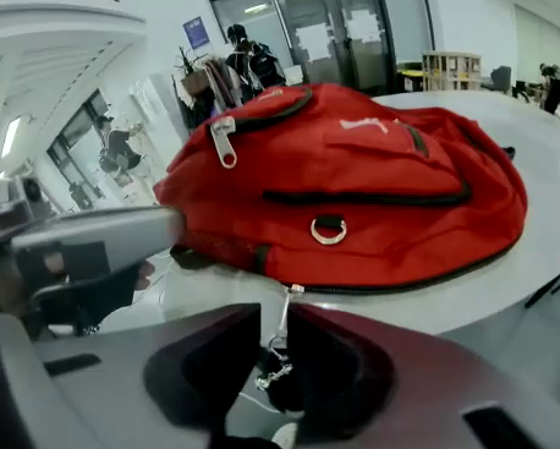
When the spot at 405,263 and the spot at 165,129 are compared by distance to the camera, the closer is the spot at 405,263.
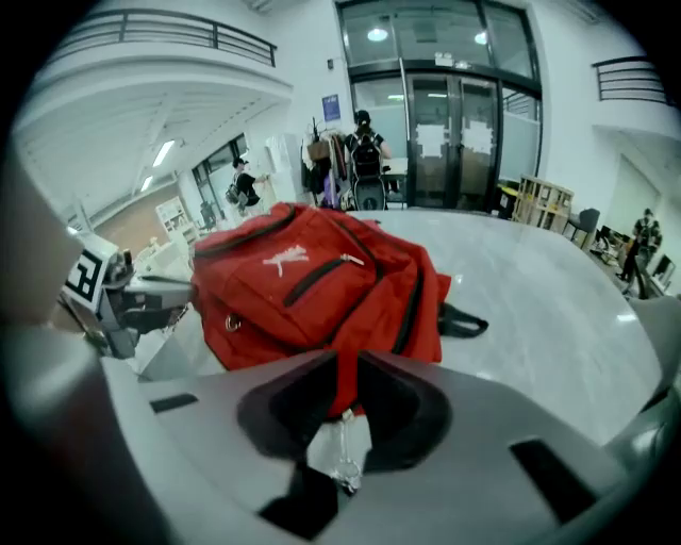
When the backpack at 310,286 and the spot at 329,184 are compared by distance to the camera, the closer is the backpack at 310,286.
